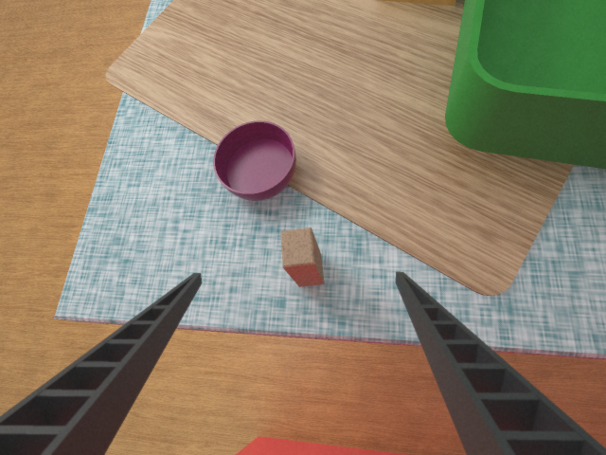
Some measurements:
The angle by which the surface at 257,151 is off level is 0°.
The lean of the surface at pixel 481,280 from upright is 90°.
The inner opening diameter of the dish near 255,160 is 0.052 metres.
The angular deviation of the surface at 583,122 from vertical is 0°.
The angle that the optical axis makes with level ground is 68°.
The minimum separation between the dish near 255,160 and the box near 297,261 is 0.041 metres.
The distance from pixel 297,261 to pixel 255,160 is 0.104 metres.
